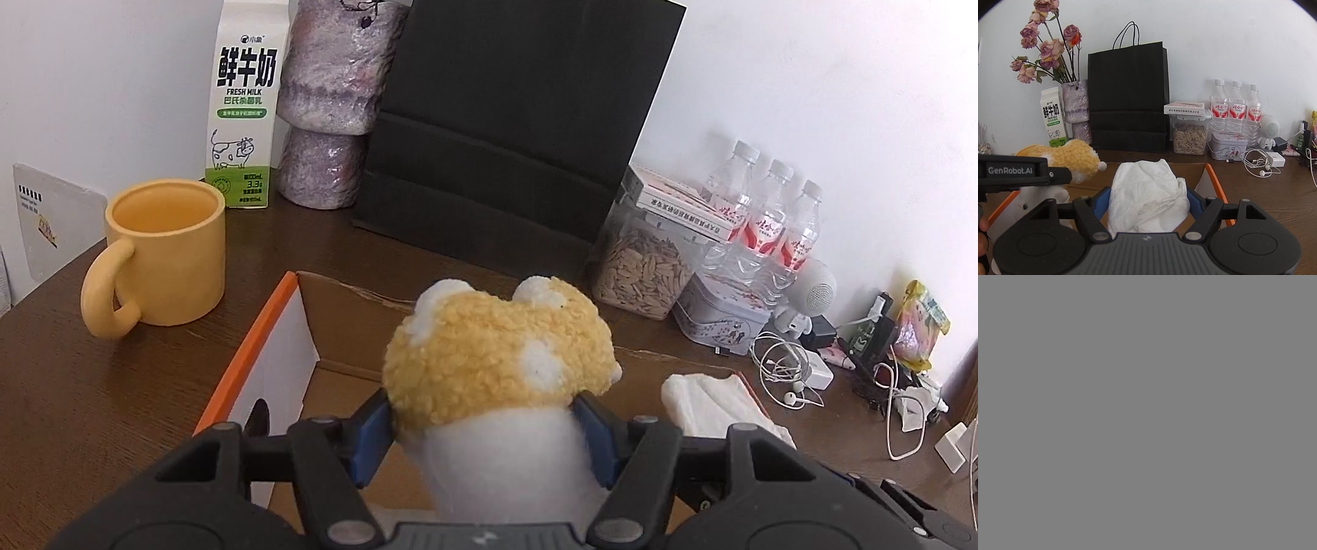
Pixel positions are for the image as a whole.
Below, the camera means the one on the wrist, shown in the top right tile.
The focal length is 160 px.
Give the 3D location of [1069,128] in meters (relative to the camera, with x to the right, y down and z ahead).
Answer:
(-0.312, -0.096, 0.568)

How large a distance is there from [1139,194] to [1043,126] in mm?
831

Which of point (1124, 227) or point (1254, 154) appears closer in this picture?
point (1124, 227)

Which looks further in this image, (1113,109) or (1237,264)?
(1113,109)

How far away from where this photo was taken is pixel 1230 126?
1.490 feet

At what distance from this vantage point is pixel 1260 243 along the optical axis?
4.3cm

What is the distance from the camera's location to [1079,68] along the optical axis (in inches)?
20.84

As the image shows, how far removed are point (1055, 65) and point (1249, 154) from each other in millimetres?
669

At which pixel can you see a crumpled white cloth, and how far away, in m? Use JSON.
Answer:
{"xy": [1147, 190], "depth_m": 0.126}

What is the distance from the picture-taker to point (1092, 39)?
1.543ft

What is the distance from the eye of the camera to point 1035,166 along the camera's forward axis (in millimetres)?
82

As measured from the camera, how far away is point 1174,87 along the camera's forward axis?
497 millimetres

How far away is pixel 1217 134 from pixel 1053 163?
0.424 meters

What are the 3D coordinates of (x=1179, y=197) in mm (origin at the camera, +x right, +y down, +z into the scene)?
(24, 34, 117)

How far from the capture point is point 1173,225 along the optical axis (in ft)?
0.351

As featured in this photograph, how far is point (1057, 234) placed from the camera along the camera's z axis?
0.166 ft

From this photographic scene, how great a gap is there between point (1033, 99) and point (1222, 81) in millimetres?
899

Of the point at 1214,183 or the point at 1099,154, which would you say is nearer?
the point at 1214,183
